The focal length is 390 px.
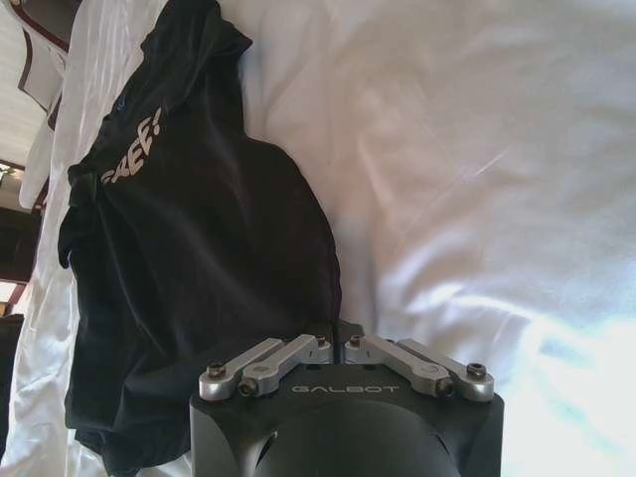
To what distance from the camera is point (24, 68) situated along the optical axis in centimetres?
326.0

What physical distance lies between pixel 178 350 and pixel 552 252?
0.300m

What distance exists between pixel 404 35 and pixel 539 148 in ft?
0.439

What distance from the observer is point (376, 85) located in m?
0.277

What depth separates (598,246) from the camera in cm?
16.6

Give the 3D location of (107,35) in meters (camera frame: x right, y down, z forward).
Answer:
(-0.507, -0.505, 0.947)

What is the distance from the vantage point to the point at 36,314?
0.707 meters

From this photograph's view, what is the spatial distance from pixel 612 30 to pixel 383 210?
0.464 ft

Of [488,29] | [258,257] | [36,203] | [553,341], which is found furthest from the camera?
[36,203]

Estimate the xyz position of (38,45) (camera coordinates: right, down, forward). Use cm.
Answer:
(-220.1, -156.0, 307.6)

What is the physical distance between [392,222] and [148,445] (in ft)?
0.984

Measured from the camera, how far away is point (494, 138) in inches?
8.17

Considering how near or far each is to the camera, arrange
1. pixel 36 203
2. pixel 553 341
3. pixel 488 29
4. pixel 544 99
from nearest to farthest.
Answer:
pixel 553 341 < pixel 544 99 < pixel 488 29 < pixel 36 203

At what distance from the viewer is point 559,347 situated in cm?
17.2

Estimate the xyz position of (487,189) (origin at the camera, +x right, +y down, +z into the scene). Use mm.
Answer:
(91, -27, 203)

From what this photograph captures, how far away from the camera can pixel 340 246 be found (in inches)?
10.55

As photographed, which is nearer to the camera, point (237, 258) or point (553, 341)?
point (553, 341)

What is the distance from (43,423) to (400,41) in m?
0.709

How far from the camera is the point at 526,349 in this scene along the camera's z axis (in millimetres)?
180

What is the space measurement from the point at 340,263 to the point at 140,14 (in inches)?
29.75

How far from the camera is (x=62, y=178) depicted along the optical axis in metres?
0.905

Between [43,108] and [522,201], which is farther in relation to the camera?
[43,108]

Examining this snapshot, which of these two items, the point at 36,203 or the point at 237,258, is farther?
the point at 36,203
